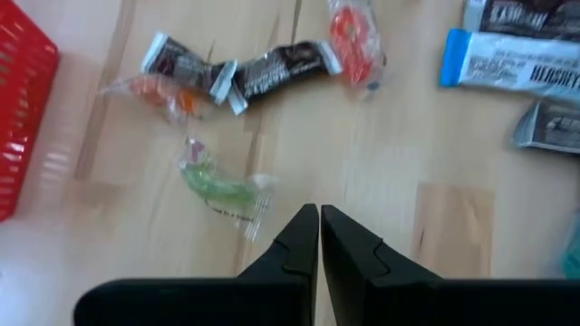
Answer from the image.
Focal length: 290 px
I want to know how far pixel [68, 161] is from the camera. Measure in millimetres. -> Approx. 193 millimetres.
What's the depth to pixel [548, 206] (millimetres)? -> Approx. 163 millimetres.
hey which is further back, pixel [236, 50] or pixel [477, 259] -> Pixel [236, 50].
